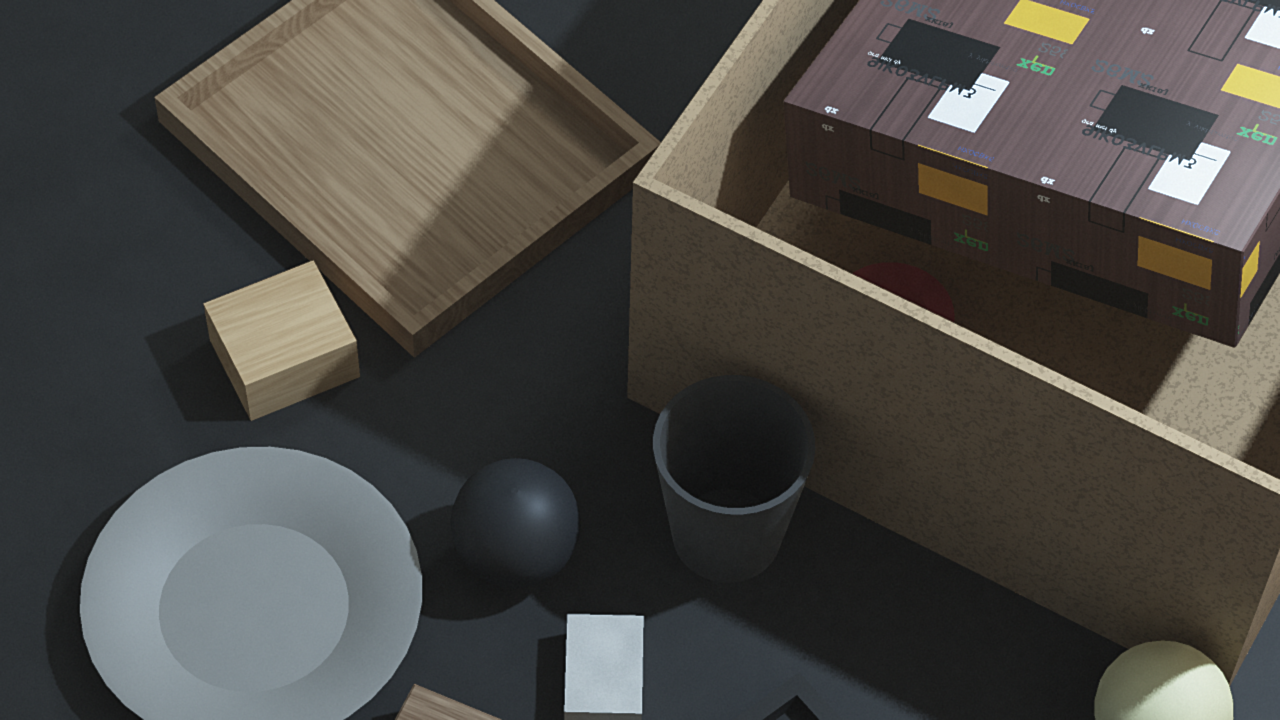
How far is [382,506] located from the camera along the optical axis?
1.450 metres

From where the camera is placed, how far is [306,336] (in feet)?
4.854

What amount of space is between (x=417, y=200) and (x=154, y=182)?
126 mm

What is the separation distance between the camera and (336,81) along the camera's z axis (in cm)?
159.1

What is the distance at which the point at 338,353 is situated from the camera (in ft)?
4.857

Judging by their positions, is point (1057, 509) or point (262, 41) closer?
point (1057, 509)

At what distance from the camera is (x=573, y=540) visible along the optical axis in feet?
4.667

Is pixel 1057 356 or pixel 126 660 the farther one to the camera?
pixel 1057 356

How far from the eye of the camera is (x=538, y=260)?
60.62 inches

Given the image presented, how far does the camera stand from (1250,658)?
1.435 meters

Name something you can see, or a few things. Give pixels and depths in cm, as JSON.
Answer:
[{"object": "tray", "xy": [408, 148], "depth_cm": 157.1}]

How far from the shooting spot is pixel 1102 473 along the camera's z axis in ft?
4.394

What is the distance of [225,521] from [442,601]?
104 mm

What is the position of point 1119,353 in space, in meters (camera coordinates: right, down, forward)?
(0.222, -0.003, 1.515)

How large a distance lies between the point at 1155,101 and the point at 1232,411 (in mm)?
178

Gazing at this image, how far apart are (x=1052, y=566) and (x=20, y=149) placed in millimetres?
534

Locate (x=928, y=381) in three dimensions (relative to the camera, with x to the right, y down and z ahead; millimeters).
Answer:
(119, 9, 1355)

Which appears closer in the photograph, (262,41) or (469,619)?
(469,619)
